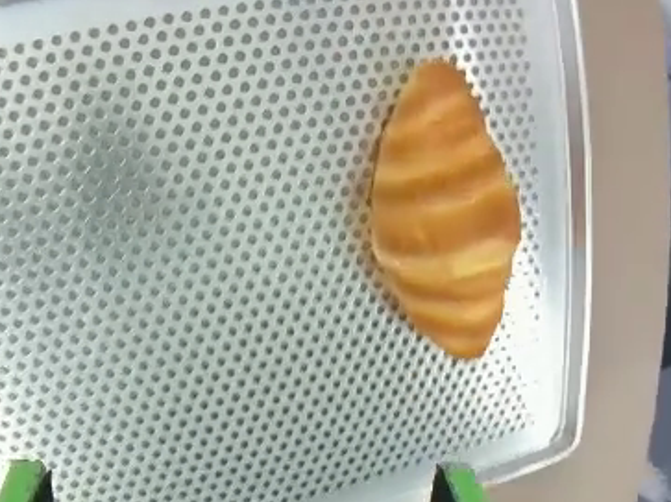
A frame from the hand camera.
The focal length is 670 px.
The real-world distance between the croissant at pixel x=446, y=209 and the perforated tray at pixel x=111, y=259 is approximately 5.9 inches.
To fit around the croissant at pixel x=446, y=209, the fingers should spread 2.8 inches.
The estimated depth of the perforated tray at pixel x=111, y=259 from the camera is 11.8 inches.
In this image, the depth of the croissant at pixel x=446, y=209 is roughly 11.0 inches.
